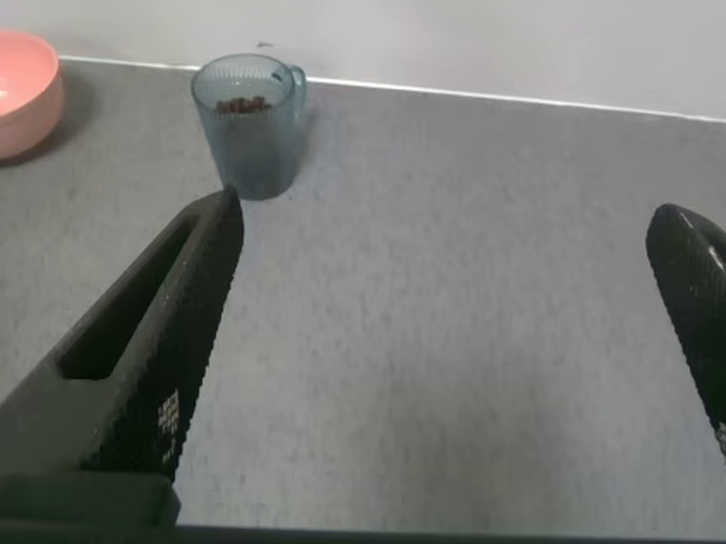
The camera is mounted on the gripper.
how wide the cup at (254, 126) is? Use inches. 3.2 inches
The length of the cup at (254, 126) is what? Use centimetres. 12.7 centimetres
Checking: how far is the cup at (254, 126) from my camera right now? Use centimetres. 45.0 centimetres
